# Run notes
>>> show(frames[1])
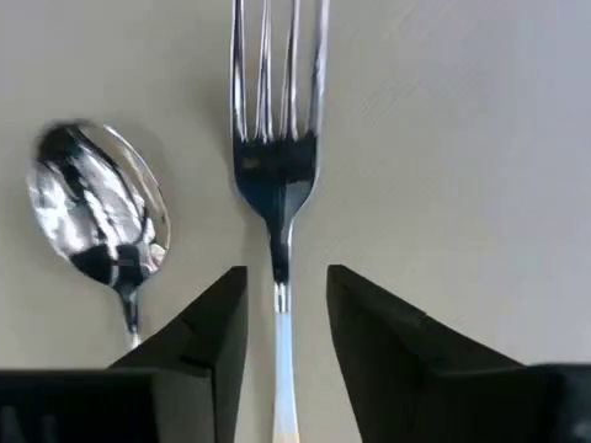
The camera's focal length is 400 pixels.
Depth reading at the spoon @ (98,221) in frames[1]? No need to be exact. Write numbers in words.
Ten centimetres.
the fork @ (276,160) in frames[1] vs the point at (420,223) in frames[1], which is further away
The point at (420,223) in frames[1].
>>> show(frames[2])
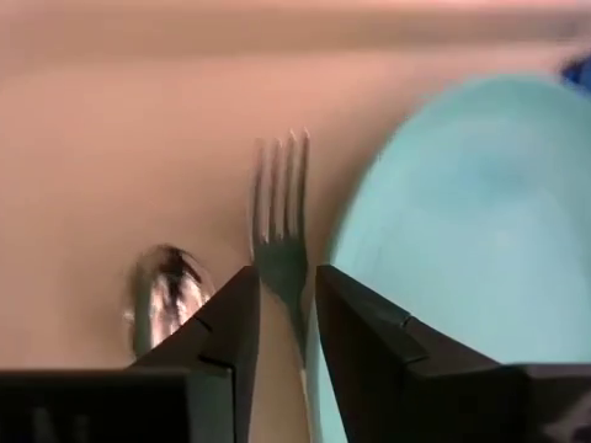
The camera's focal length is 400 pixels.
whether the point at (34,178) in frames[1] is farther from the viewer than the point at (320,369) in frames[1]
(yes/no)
No.
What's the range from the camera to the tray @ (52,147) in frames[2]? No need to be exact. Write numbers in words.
Thirteen centimetres.
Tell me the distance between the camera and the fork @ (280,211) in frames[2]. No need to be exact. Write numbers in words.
Sixteen centimetres.
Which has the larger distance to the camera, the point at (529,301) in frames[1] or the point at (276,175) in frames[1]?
The point at (529,301) in frames[1].
